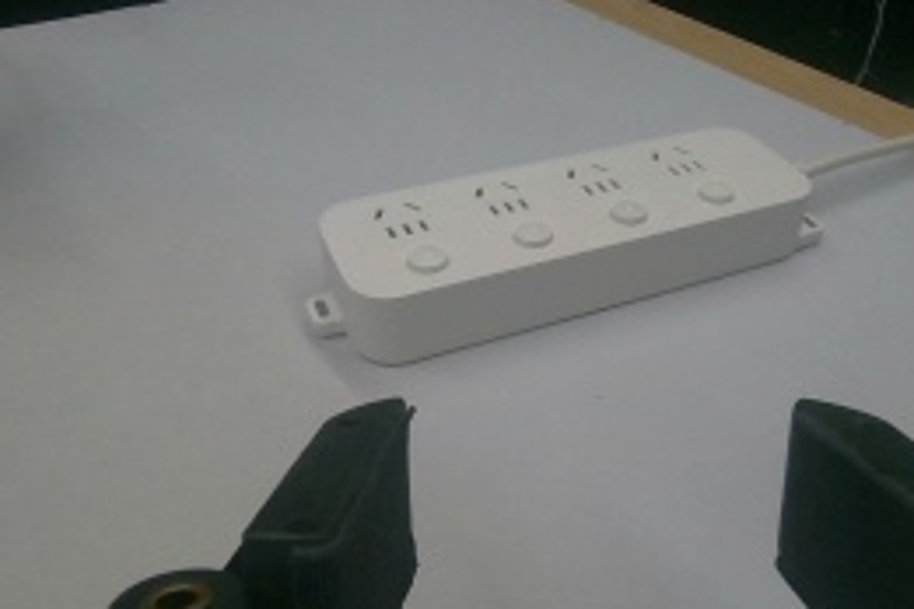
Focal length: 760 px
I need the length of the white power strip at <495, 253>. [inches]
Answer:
It's 7.7 in long.
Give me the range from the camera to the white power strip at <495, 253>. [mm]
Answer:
I'd estimate 279 mm.
